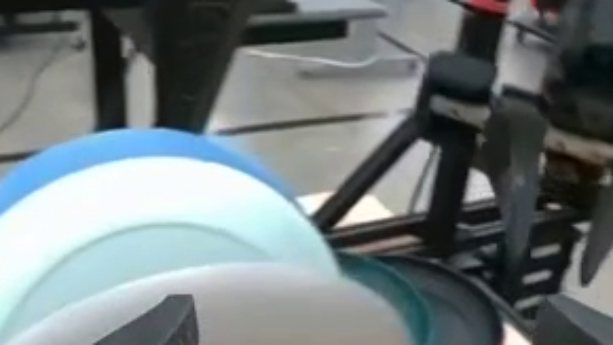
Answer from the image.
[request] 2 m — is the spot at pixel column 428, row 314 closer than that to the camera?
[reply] yes
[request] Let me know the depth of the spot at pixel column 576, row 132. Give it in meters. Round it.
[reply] around 0.37 m
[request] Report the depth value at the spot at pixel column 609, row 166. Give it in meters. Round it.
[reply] around 0.37 m
